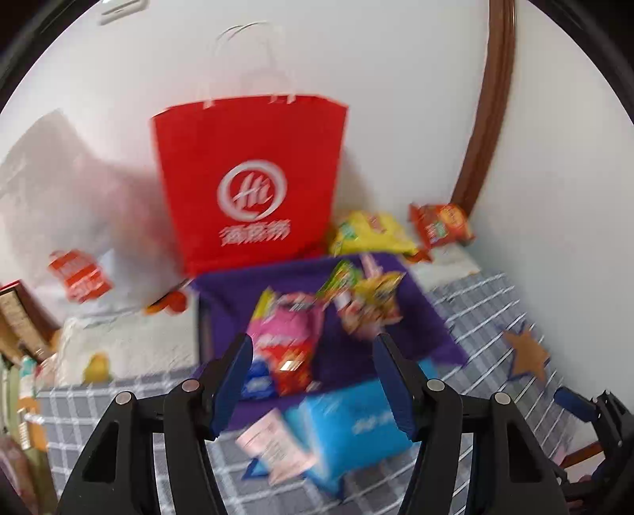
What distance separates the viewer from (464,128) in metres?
0.456

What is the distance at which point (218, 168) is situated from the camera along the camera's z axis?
252 millimetres

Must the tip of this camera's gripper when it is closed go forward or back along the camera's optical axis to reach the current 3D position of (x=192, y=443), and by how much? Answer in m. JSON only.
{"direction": "back", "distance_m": 0.083}

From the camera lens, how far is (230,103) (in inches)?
7.85

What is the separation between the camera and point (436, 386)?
71 mm

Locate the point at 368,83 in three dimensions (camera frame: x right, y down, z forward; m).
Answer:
(0.102, -0.352, 0.336)

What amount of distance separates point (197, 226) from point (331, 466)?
319 mm

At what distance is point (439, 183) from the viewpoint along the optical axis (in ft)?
1.836

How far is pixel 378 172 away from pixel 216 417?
52.7 cm

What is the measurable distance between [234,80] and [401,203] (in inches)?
18.33

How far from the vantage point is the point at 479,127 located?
43.7 cm

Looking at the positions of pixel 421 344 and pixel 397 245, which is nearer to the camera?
pixel 421 344

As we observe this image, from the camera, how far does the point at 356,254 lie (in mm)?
404

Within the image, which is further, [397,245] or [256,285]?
[397,245]

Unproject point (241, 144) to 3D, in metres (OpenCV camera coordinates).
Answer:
(-0.080, -0.148, 0.239)

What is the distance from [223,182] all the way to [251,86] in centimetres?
18.5

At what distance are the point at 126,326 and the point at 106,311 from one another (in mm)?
42

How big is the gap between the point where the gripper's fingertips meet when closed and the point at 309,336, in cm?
15.5

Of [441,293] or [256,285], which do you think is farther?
[441,293]

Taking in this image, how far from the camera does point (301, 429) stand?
23.4 cm

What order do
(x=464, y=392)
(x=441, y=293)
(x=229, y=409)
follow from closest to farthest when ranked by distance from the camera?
(x=229, y=409), (x=464, y=392), (x=441, y=293)

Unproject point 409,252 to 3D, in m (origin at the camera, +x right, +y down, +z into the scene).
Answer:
(0.201, -0.046, 0.473)

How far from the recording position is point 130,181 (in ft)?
1.008

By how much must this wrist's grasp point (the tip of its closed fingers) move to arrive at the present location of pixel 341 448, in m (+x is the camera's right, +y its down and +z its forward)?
(0.026, 0.122, 0.049)

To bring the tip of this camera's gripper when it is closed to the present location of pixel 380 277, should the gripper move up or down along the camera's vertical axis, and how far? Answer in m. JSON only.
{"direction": "up", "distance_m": 0.031}

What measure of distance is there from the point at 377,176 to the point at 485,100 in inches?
15.59

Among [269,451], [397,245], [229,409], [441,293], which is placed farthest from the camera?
[397,245]
